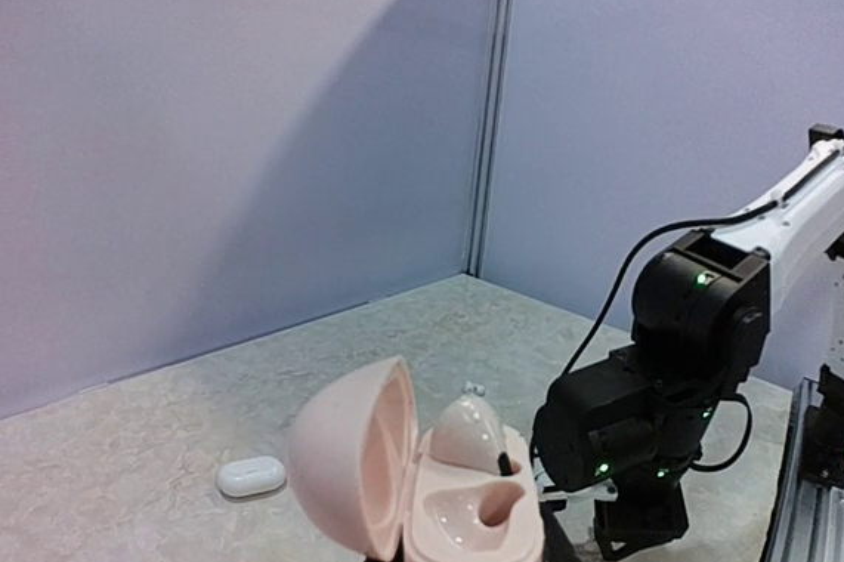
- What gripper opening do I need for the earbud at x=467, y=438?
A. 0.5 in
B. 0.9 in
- A
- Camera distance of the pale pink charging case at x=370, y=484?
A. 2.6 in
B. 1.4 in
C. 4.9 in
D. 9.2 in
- A
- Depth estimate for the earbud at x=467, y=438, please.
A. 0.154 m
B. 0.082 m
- B
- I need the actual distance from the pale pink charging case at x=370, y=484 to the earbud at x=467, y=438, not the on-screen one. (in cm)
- 2.1 cm
